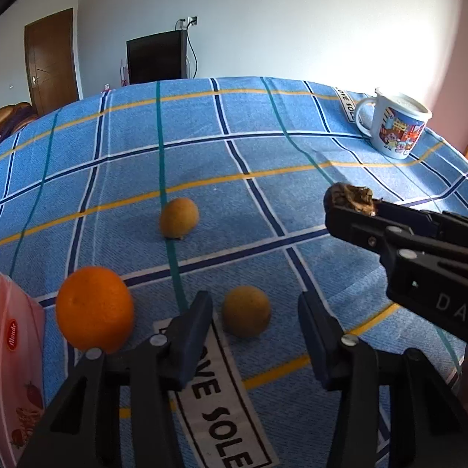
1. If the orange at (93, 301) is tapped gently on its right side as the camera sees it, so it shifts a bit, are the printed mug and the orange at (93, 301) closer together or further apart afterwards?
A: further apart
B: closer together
A
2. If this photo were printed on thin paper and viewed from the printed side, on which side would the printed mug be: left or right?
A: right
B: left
A
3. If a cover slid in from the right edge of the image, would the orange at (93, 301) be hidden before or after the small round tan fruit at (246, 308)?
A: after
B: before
A
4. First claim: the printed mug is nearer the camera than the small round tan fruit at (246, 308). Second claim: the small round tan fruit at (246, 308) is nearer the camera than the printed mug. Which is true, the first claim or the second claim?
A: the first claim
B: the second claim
B
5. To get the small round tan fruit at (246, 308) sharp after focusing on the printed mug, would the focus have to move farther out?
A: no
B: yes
A
